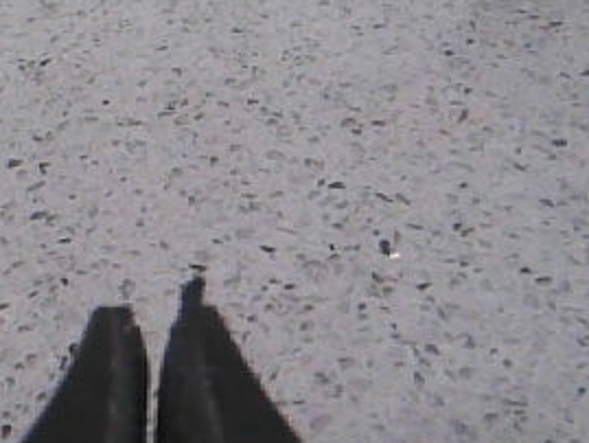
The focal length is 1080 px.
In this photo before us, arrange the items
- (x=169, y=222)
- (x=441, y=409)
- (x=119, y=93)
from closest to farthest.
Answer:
1. (x=441, y=409)
2. (x=169, y=222)
3. (x=119, y=93)

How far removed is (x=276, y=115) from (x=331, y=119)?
1.1 cm

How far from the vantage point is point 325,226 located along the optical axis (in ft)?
0.652

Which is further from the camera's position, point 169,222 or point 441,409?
point 169,222

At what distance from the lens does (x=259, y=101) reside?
227 mm

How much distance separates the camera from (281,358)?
0.176 metres

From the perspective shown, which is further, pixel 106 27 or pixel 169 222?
pixel 106 27

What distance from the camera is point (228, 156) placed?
21.3cm

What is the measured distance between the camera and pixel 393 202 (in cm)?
20.4

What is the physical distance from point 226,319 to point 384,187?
44mm

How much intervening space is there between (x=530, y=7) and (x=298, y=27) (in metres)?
0.054

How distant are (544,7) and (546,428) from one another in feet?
0.389

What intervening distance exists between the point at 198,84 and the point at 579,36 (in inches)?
3.36

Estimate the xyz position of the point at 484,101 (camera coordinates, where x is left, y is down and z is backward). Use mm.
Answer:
(-39, -25, -228)

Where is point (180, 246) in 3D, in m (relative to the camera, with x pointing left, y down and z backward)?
(0.020, 0.005, -0.194)

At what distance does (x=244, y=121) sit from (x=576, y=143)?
0.212 ft

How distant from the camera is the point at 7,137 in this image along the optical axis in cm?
21.6

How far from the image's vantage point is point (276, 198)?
0.205 meters

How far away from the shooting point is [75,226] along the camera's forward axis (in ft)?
0.646

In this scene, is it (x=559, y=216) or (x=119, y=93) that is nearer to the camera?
(x=559, y=216)

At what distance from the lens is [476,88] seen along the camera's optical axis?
0.231 m

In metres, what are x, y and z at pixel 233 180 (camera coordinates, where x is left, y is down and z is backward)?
(0.012, -0.008, -0.208)

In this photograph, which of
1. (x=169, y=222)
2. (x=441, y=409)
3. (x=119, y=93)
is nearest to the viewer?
(x=441, y=409)
